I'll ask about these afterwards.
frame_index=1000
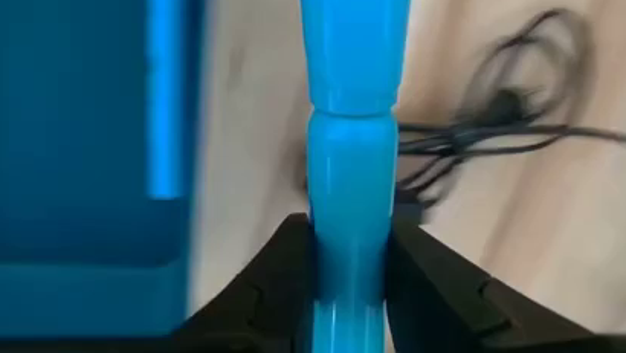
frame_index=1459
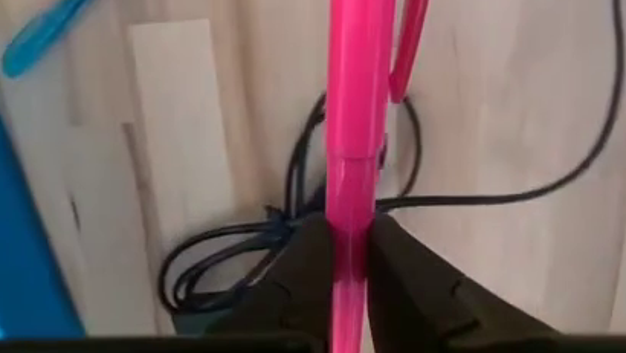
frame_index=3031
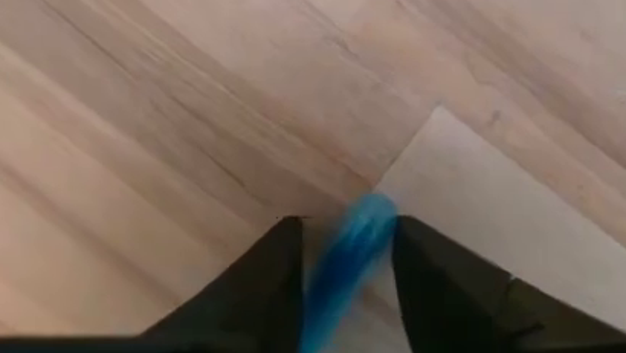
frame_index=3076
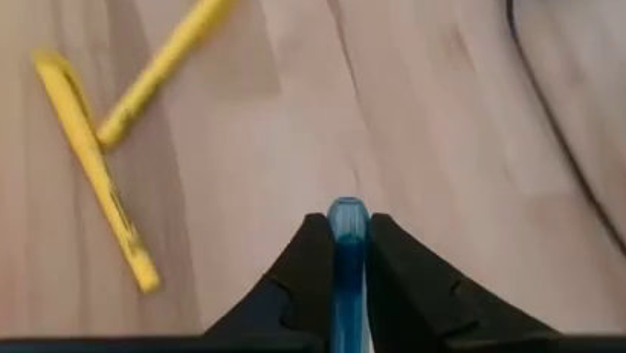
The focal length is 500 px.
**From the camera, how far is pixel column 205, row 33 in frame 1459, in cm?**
24.9

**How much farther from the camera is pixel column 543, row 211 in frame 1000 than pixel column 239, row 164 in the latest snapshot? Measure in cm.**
5.5

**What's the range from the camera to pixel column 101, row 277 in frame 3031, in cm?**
11.6

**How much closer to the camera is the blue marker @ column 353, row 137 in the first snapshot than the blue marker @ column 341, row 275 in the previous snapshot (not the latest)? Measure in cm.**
2.6

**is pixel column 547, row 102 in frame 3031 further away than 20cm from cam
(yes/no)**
no

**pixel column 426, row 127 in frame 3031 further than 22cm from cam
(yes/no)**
no

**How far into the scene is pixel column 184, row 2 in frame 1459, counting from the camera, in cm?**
24.3

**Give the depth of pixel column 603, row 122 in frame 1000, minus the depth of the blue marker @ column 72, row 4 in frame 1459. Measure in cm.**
6.7

